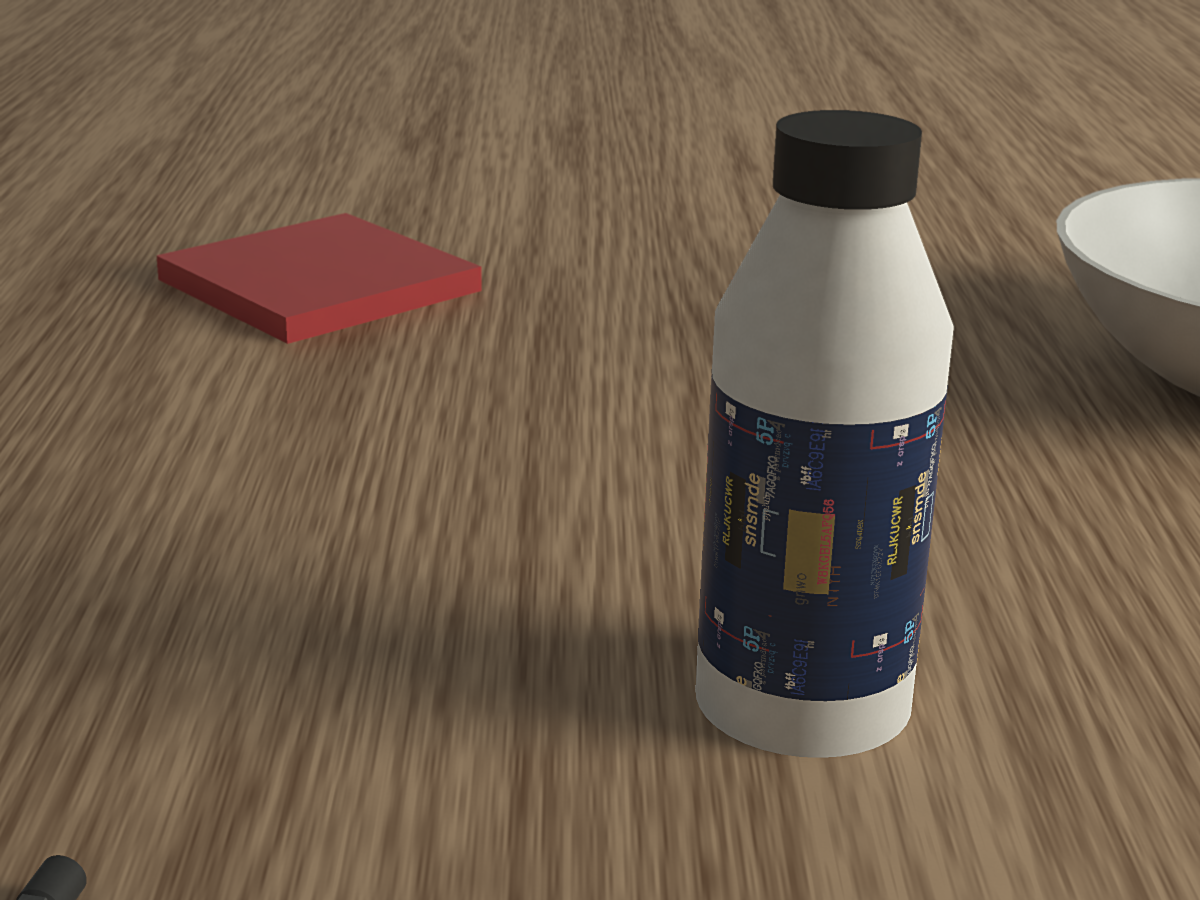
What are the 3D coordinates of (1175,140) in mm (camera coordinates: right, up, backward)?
(292, 157, -916)

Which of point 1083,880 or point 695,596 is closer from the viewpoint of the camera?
point 1083,880

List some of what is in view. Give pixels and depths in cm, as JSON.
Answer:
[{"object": "tile", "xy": [318, 276], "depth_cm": 66.7}]

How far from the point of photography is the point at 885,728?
410 mm

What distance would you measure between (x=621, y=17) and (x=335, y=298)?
1.916ft

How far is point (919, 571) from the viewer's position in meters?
0.400

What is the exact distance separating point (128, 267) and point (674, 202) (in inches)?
9.44

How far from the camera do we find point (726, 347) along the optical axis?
382 mm

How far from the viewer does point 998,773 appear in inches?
15.85

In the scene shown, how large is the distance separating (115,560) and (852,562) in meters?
0.209

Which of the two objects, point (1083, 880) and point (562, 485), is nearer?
point (1083, 880)

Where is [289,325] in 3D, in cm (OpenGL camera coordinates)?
(-10.8, 4.3, -62.9)

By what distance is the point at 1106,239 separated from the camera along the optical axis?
0.651 metres

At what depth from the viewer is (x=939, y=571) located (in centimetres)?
48.9

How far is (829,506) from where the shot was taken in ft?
1.248

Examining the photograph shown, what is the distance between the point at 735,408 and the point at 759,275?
29mm

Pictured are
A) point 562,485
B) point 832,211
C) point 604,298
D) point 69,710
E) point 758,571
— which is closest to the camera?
point 832,211

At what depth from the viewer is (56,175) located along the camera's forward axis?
81.5cm
